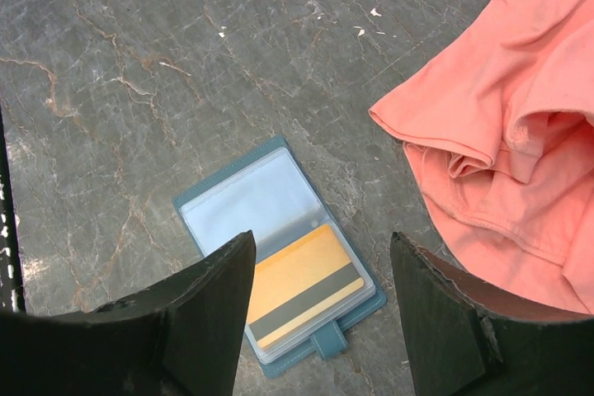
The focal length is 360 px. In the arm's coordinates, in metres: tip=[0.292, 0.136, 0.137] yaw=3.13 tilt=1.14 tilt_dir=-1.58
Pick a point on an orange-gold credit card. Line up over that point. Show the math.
Orange-gold credit card: pixel (306, 276)
Where the gripper would land: (324, 262)
Error right in the image ≈ -0.013 m
Error up in the image ≈ -0.011 m
Image right, in the arm's axes = (cos(yaw), sin(yaw)) = (cos(3.13), sin(3.13)) = (-1.000, 0.012)
Image up, in the arm's axes = (-sin(yaw), cos(yaw)) = (-0.012, -1.000)
Move = error right · image right + error up · image up = -0.013 · (-1.000, 0.012) + (-0.011) · (-0.012, -1.000) = (0.013, 0.011) m
Goal = tip + move = (0.292, 0.136) + (0.013, 0.011) = (0.305, 0.147) m
Length of the move = √(0.013² + 0.011²) = 0.017 m
Already lined up (within 0.02 m)? 0.017 < 0.02, so yes
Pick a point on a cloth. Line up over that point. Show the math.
Cloth: pixel (532, 117)
Where the gripper would land: (324, 262)
Error right in the image ≈ 0.136 m
Error up in the image ≈ 0.088 m
Image right, in the arm's axes = (cos(yaw), sin(yaw)) = (cos(3.13), sin(3.13)) = (-1.000, 0.012)
Image up, in the arm's axes = (-sin(yaw), cos(yaw)) = (-0.012, -1.000)
Move = error right · image right + error up · image up = 0.136 · (-1.000, 0.012) + 0.088 · (-0.012, -1.000) = (-0.137, -0.086) m
Goal = tip + move = (0.292, 0.136) + (-0.137, -0.086) = (0.155, 0.050) m
Length of the move = √((-0.137)² + (-0.086)²) = 0.162 m
Already lined up (within 0.02 m)? 0.162 ≥ 0.02, so no
